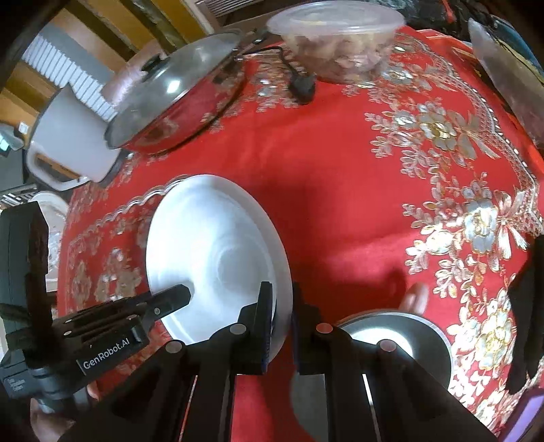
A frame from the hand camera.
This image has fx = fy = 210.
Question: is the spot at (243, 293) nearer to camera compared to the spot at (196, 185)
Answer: No

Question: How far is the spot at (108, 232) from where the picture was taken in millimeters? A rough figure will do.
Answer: Roughly 290 millimetres

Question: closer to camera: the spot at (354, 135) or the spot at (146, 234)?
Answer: The spot at (354, 135)

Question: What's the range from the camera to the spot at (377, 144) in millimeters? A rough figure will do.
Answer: Roughly 171 millimetres

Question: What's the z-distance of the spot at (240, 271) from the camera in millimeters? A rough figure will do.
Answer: Roughly 158 millimetres

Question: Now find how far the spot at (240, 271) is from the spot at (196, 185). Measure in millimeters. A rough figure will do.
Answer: Roughly 72 millimetres

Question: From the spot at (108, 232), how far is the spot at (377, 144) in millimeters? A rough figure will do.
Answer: Roughly 430 millimetres

